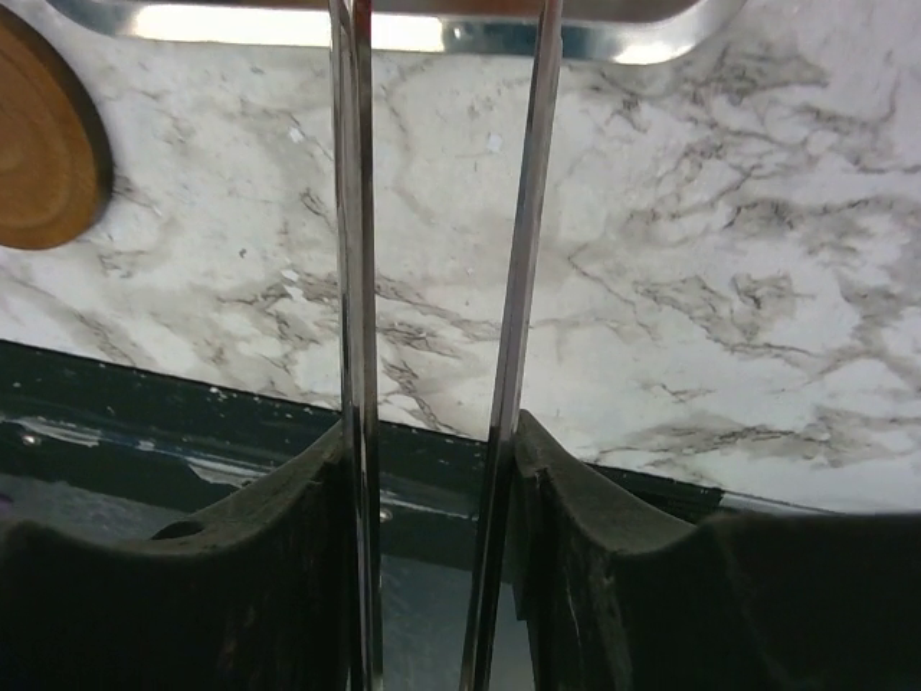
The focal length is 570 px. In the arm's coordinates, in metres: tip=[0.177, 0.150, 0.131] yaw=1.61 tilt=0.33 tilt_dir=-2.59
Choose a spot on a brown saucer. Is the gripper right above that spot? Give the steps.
Brown saucer: pixel (55, 154)
Spot straight below the gripper: (488, 236)
Gap right in the image ≈ -0.188 m
Gap up in the image ≈ 0.031 m
Image right, in the arm's axes = (cos(yaw), sin(yaw)) = (cos(1.61), sin(1.61)) = (-0.039, 0.999)
Image up, in the arm's axes = (-sin(yaw), cos(yaw)) = (-0.999, -0.039)
Move = gap right × image right + gap up × image up = -0.188 × (-0.039, 0.999) + 0.031 × (-0.999, -0.039) = (-0.024, -0.189) m
New position = tip + move = (0.177, 0.150) + (-0.024, -0.189) = (0.153, -0.039) m
Length of the move = √((-0.024)² + (-0.189)²) = 0.191 m
Lined up (within 0.02 m)? 0.191 ≥ 0.02, so no
